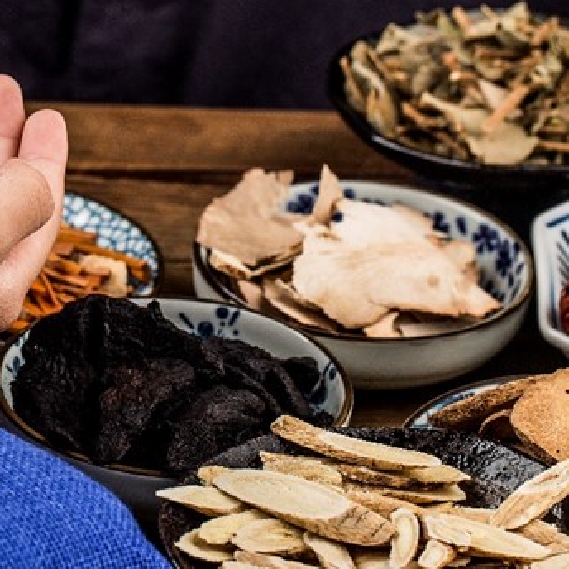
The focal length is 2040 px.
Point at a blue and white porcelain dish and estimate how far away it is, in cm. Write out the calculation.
Position in the image: (194, 323)
Endpoints: (2, 425), (333, 356)
Apparent size = sqrt((333 - 2)^2 + (425 - 356)^2) = 338 px
Real size: about 10.8 cm
Distance = focal length * real size / apparent size = 2040 * 10.8 / 338 = 65.2 cm
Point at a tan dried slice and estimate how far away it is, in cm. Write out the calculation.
Position in the image: (384, 268)
Endpoints: (300, 253), (498, 301)
Apparent size = sqrt((498 - 300)^2 + (301 - 253)^2) = 204 px
Real size: about 7.0 cm
Distance = focal length * real size / apparent size = 2040 * 7.0 / 204 = 70.0 cm
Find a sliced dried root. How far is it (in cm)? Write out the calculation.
Position in the image: (306, 505)
Endpoints: (220, 475), (391, 536)
Apparent size = sqrt((391 - 220)^2 + (536 - 475)^2) = 182 px
Real size: about 5.0 cm
Distance = focal length * real size / apparent size = 2040 * 5.0 / 182 = 56.0 cm
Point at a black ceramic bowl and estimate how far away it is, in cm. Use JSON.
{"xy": [523, 171], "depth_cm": 74.3}
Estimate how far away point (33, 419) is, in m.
0.62
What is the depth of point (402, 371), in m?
0.67
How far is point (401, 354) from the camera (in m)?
0.66
